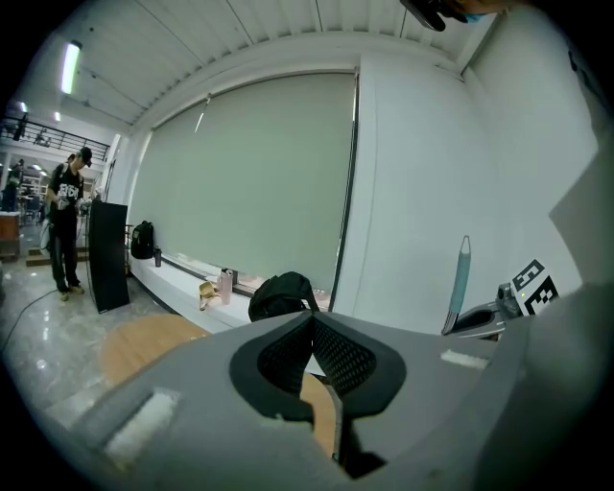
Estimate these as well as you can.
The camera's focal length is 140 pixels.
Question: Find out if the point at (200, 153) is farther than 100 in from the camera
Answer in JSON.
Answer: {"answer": false}

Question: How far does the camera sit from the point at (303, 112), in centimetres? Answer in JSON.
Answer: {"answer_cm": 92.6}

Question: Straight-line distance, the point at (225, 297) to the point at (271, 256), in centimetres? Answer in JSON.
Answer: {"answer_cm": 47.0}

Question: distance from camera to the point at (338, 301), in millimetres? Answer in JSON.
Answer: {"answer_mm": 717}

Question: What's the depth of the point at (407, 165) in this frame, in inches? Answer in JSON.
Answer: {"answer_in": 24.7}

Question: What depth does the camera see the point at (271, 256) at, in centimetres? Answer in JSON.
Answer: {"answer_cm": 102.3}

